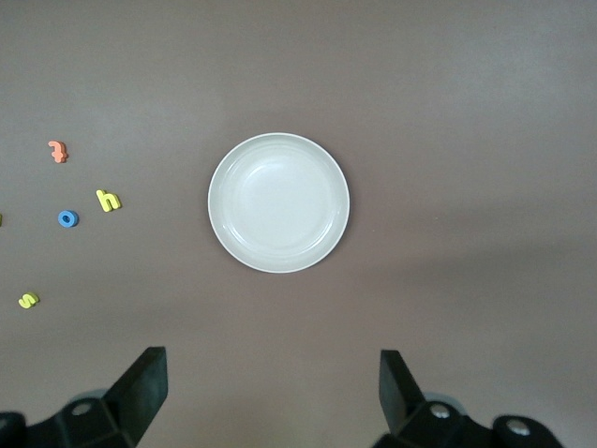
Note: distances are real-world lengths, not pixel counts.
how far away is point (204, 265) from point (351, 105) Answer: ~12.5 inches
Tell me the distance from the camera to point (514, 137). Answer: The camera is 19.7 inches from point (514, 137).
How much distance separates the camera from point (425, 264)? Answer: Approximately 21.0 inches.
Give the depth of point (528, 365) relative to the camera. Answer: The camera is 21.7 inches from point (528, 365).
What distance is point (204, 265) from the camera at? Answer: Somewhere near 21.8 inches.
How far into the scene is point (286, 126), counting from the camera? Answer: Close to 20.1 inches.
